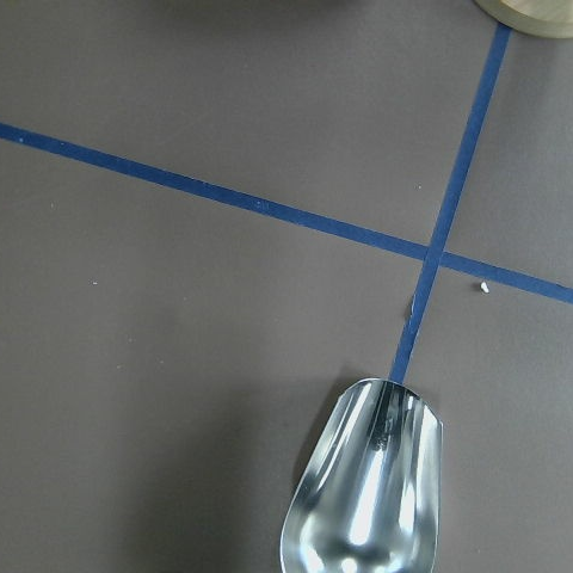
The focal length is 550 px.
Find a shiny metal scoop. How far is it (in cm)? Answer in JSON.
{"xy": [362, 516], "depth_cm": 35.3}
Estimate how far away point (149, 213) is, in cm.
37.0
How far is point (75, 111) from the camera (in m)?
0.367
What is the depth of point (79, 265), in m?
0.372
